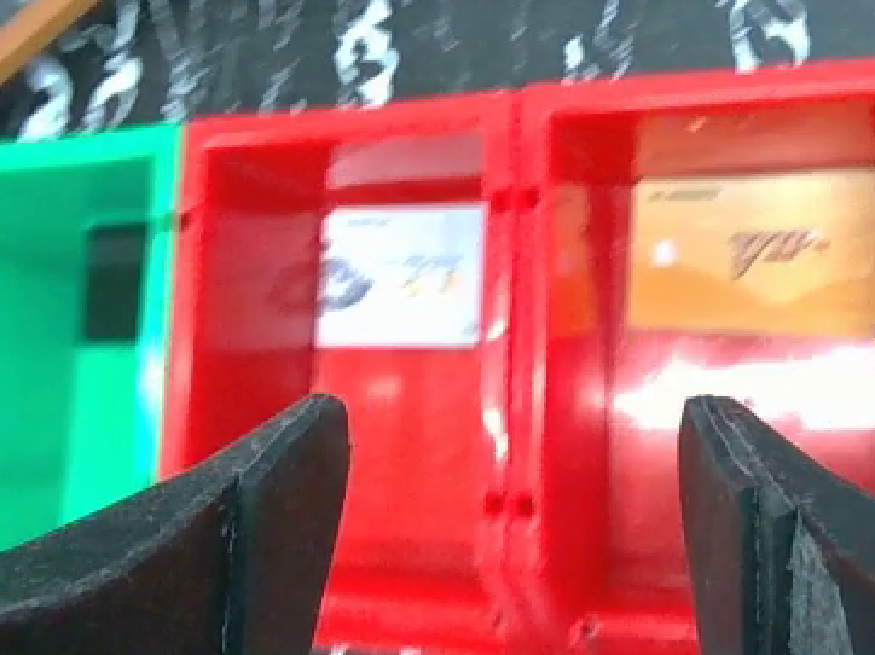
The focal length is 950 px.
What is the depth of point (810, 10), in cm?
34.2
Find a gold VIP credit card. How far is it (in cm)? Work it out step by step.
Pixel: (736, 254)
Opposite edges: (756, 177), (756, 332)
Size in pixels = 332 - 177 = 155 px
Real size ~ 5.4 cm
Depth = focal length * real size / size in pixels = 950 * 5.4 / 155 = 33.1 cm
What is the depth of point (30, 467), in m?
0.38
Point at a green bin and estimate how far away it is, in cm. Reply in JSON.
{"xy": [32, 310], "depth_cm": 38.8}
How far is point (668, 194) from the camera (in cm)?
34.3
